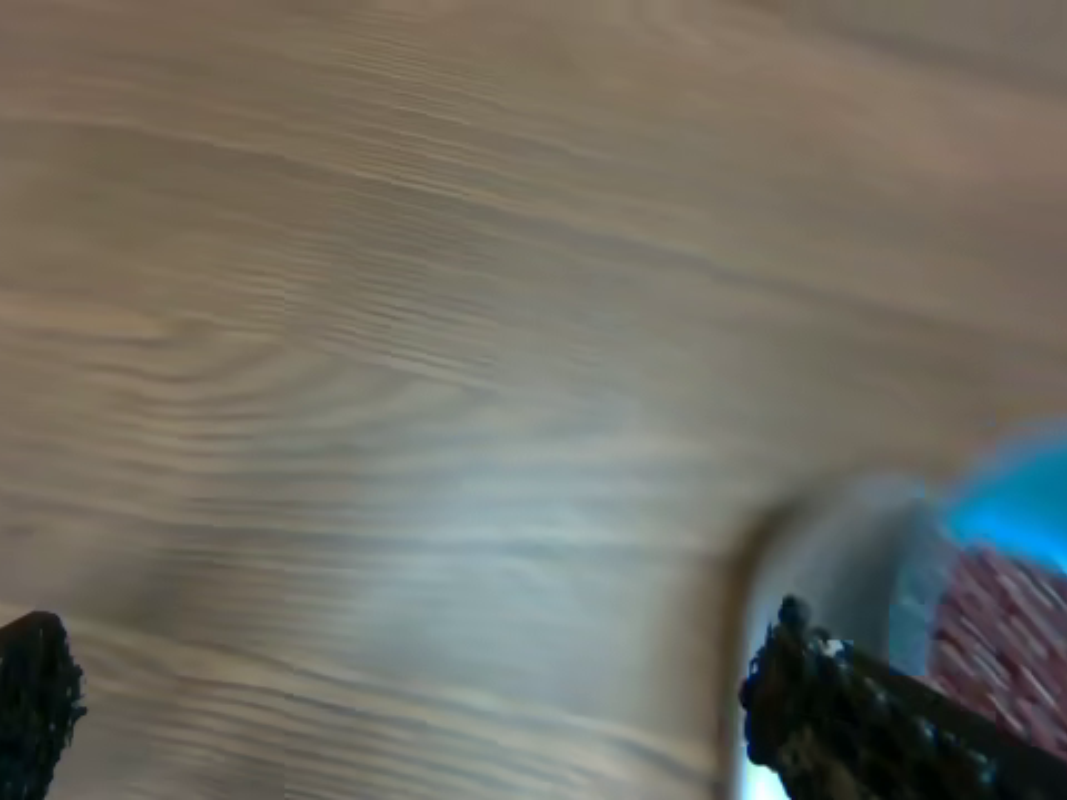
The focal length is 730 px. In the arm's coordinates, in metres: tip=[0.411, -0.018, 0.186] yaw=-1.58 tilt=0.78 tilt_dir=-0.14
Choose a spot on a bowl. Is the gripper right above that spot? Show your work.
Bowl: at (1050, 481)
Where the gripper would land: (360, 644)
Offset right in the image ≈ 0.231 m
Offset up in the image ≈ 0.055 m
Image right, in the arm's axes = (cos(yaw), sin(yaw)) = (cos(-1.58), sin(-1.58)) = (-0.009, -1.000)
Image up, in the arm's axes = (-sin(yaw), cos(yaw)) = (1.000, -0.009)
Move = offset right × image right + offset up × image up = 0.231 × (-0.009, -1.000) + 0.055 × (1.000, -0.009) = (0.053, -0.231) m
New position = tip + move = (0.411, -0.018) + (0.053, -0.231) = (0.464, -0.249) m
Length of the move = √(0.053² + (-0.231)²) = 0.237 m
Lined up (within 0.02 m)? 0.237 ≥ 0.02, so no
